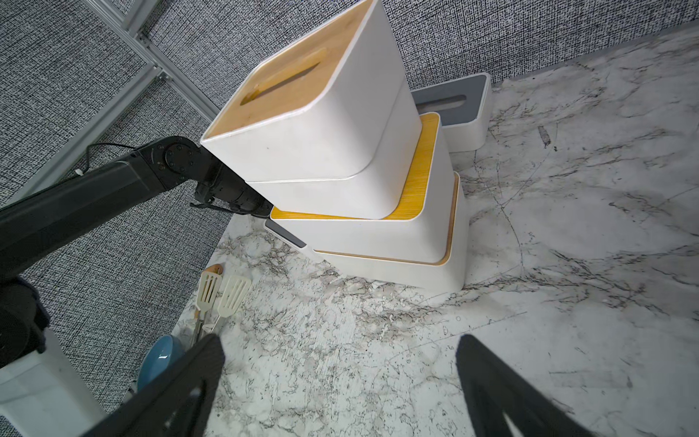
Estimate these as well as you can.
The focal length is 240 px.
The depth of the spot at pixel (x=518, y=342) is 11 in.
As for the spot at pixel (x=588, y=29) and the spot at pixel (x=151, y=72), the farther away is the spot at pixel (x=151, y=72).
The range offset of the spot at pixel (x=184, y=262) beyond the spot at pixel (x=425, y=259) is 19 in.
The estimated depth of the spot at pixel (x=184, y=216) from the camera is 30 in.
